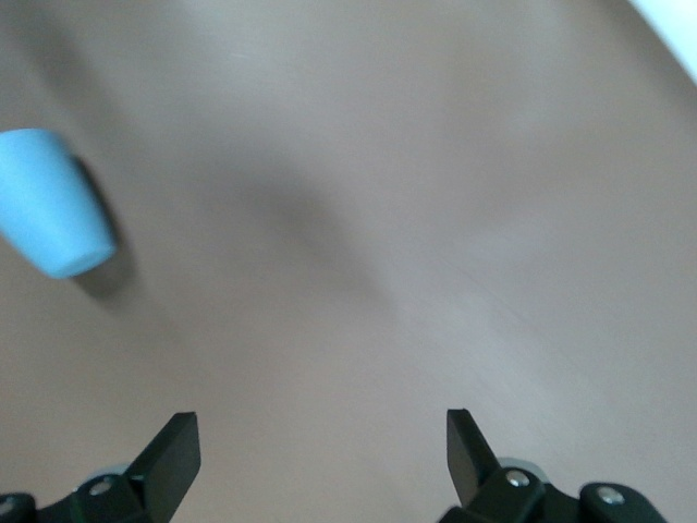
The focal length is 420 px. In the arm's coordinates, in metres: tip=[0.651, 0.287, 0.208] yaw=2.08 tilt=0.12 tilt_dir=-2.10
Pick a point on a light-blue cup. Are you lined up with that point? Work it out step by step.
Light-blue cup: at (54, 222)
Going straight down, the gripper lands at: (351, 329)
Offset right in the image ≈ -0.228 m
Offset up in the image ≈ 0.092 m
Image right, in the arm's axes = (cos(yaw), sin(yaw)) = (cos(2.08), sin(2.08)) = (-0.487, 0.873)
Image up, in the arm's axes = (-sin(yaw), cos(yaw)) = (-0.873, -0.487)
Move = offset right * image right + offset up * image up = -0.228 * (-0.487, 0.873) + 0.092 * (-0.873, -0.487) = (0.031, -0.244) m
Target = tip + move = (0.651, 0.287) + (0.031, -0.244) = (0.682, 0.043) m
Distance to move = sqrt(0.031^2 + (-0.244)^2) = 0.246 m
Lined up (within 0.02 m)? 0.246 >= 0.02, so no
